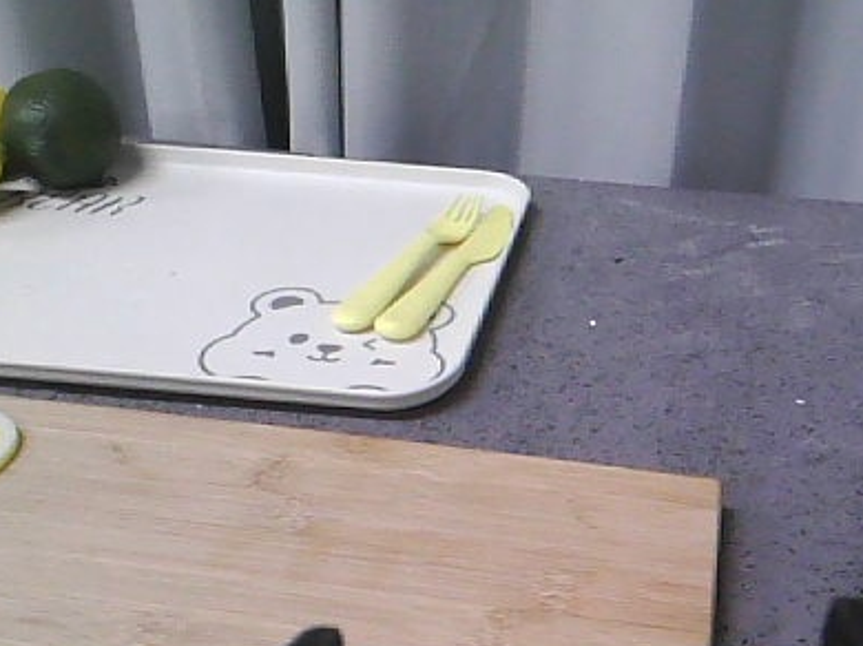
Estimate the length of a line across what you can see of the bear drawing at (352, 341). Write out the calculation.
Physical size ≈ 10.1 cm
Edges: (233, 329), (436, 350)
Apparent size = √((436 − 233)² + (350 − 329)²) = 204 px
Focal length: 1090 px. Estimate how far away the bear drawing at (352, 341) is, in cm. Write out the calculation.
Distance = focal length × physical size ÷ apparent size = 1090 × 10.1 ÷ 204 = 54.0 cm
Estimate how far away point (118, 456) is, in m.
0.424
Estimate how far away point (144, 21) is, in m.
0.733
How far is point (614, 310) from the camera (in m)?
0.573
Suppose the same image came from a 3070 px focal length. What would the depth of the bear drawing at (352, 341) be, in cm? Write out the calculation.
Distance = focal length × physical size ÷ apparent size = 3070 × 10.1 ÷ 204 = 152.0 cm
